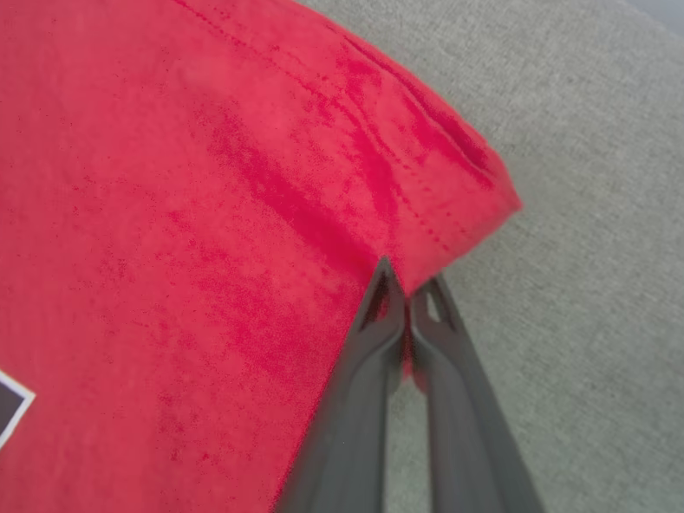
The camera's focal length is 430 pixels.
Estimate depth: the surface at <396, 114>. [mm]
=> 145 millimeters.
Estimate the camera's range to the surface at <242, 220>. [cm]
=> It's 15.4 centimeters away.
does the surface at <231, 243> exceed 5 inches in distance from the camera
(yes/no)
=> yes
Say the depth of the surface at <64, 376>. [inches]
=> Estimated at 6.0 inches.
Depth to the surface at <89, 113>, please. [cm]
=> It's roughly 16.3 centimeters from the lens.
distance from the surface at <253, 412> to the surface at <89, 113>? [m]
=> That's roughly 0.121 meters.
